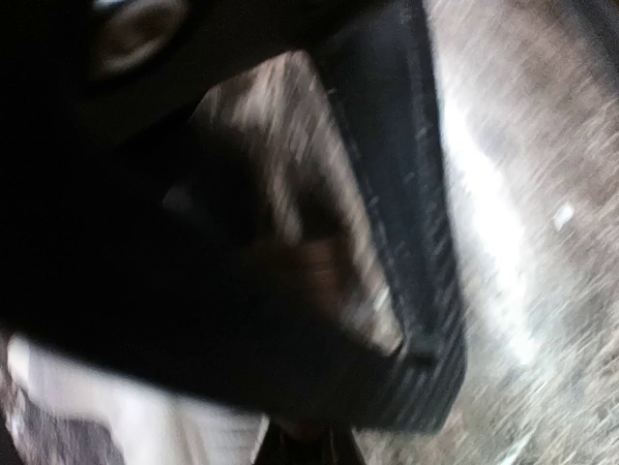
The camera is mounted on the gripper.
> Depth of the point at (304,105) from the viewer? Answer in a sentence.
The camera is 9.8 centimeters from the point at (304,105).
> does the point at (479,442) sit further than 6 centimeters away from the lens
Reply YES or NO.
YES
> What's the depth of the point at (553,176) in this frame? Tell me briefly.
8.0 centimeters.
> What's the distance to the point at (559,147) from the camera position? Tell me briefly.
Roughly 7.9 centimeters from the viewpoint.
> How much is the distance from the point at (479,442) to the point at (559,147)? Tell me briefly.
Looks like 9.7 centimeters.
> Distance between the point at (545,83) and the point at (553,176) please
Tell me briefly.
3.1 centimeters or so.
